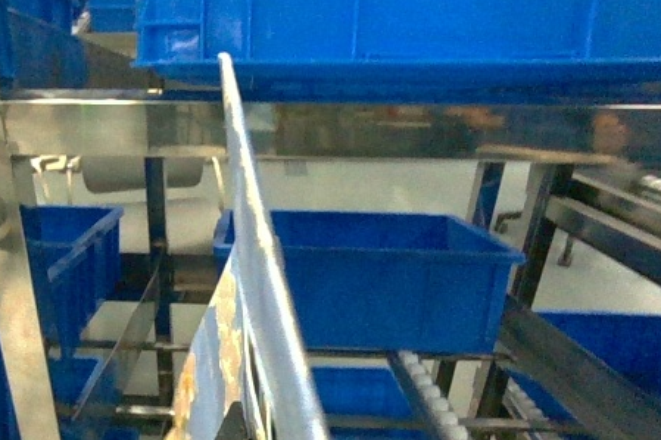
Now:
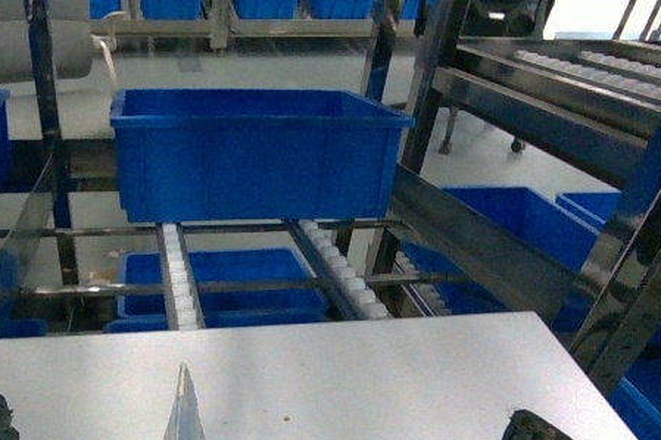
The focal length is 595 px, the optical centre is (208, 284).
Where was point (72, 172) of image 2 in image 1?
[176, 285]
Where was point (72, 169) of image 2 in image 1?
[176, 282]
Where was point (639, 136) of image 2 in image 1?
out of view
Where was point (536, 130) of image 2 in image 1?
out of view
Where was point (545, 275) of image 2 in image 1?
out of view
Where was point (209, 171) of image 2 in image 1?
[307, 298]
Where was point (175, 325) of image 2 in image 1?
out of view
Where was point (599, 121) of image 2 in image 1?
out of view
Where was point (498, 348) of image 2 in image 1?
out of view
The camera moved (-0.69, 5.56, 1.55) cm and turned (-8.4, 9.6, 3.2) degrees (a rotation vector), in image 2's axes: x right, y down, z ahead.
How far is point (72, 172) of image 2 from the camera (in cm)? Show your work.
Match in image 1: (176, 285)
Lens distortion: small
Without the rotation = (176, 285) rotated by (8.4, -9.6, -3.2) degrees = (71, 201)
Shift in y = 201 − 172 = 29 px
Pixels from centre = 201 − 284 = -83 px
Depth = (focal length × move down − pixels from centre × move ahead) / shift = (595 × 5.56 − (-83) × 1.55) / 29 = (3308.2 − (-128.65)) / 29 = 3436.85 / 29 = 118.5 cm
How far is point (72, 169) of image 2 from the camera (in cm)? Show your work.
Match in image 1: (176, 282)
Lens distortion: small
Without the rotation = (176, 282) rotated by (8.4, -9.6, -3.2) degrees = (71, 198)
Shift in y = 198 − 169 = 29 px
Pixels from centre = 198 − 284 = -86 px
Depth = (focal length × move down − pixels from centre × move ahead) / shift = (595 × 5.56 − (-86) × 1.55) / 29 = (3308.2 − (-133.3)) / 29 = 3441.5 / 29 = 118.7 cm
